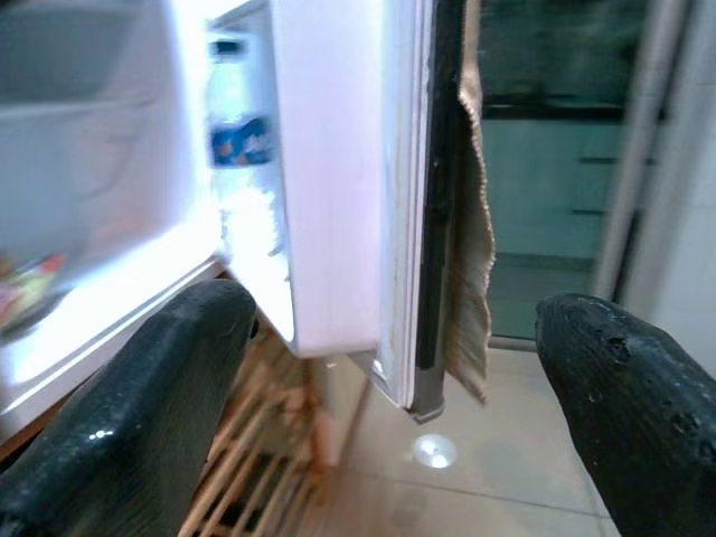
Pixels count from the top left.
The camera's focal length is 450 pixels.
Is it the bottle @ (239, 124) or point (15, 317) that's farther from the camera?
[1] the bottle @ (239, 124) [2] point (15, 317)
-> [1] the bottle @ (239, 124)
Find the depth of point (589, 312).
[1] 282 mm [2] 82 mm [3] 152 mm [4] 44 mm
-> [2] 82 mm
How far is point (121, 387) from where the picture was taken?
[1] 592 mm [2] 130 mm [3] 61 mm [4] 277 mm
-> [3] 61 mm
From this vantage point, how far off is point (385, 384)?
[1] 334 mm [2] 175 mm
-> [1] 334 mm
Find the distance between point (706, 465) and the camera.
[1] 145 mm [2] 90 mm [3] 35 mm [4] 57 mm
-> [4] 57 mm
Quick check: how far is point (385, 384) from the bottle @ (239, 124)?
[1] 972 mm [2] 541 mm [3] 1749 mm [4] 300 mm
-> [4] 300 mm
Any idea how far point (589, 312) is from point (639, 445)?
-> 23 mm
